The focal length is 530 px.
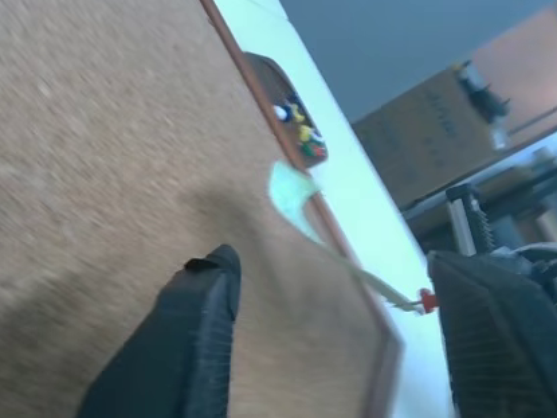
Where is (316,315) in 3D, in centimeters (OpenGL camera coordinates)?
(1.7, -4.9, -24.2)

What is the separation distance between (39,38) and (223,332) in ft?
0.385

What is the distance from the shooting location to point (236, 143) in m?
0.259

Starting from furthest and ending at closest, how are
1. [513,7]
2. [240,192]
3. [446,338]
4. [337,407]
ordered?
[513,7]
[240,192]
[337,407]
[446,338]

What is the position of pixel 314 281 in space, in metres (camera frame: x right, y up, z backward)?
(0.018, -0.036, -0.260)

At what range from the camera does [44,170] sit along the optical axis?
13.7 cm

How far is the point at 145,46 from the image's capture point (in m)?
0.223

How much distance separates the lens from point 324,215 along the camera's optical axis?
32.3cm

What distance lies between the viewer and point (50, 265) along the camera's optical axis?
0.405 feet

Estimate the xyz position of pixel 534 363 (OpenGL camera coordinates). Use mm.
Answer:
(32, -19, -64)

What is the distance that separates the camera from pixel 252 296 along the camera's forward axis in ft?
0.654

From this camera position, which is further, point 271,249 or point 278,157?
point 278,157

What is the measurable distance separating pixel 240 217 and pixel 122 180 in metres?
0.068

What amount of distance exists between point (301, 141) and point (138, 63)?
0.560ft

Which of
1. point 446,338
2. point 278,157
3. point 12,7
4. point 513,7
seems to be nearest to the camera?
point 446,338

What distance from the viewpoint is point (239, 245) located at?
0.210 metres

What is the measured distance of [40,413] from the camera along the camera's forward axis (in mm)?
103

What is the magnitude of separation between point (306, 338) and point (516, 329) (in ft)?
0.523

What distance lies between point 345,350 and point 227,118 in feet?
0.414

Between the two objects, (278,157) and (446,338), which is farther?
(278,157)

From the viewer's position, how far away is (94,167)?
15.5 cm

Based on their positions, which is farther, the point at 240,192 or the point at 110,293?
the point at 240,192
